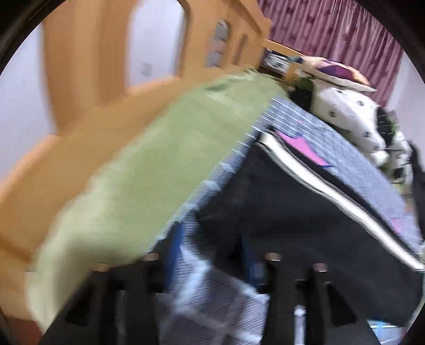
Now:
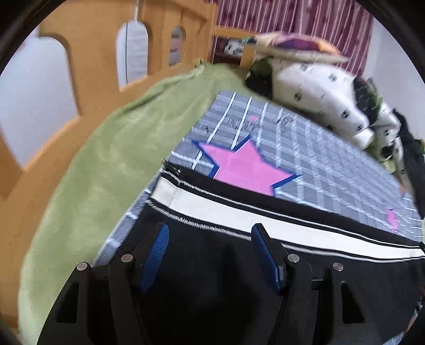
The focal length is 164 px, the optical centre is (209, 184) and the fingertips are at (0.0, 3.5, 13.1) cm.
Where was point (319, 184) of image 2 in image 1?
[347, 176]
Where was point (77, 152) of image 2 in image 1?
[172, 104]
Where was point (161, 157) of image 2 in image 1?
[245, 127]
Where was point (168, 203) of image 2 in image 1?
[274, 150]
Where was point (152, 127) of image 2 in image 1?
[230, 106]
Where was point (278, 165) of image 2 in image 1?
[321, 156]
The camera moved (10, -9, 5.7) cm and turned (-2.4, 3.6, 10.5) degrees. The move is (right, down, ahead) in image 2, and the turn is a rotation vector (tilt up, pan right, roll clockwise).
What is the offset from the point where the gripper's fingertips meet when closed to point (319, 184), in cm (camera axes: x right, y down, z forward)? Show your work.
In image 1: (347, 176)
Lens distortion: too large to triangulate
Estimated depth ≈ 25.3 cm
Right of the camera ≈ 20.2 cm
Down from the camera ≈ 0.1 cm
From the fingertips = (right, down, depth) - fingertips = (20.2, 0.1, 25.3) - (0.0, 3.5, 13.1) = (20.2, -3.4, 12.2) cm
Between the fingers? no
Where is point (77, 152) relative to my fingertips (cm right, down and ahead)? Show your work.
In image 1: (172, 104)
Lens distortion: too large to triangulate
Estimated depth ≈ 19.9 cm
Right of the camera ≈ -21.6 cm
Down from the camera ≈ -5.1 cm
From the fingertips = (right, down, depth) - fingertips = (-21.6, -5.1, 19.9) - (0.0, 3.5, 13.1) = (-21.6, -8.6, 6.8) cm
Between the fingers? no
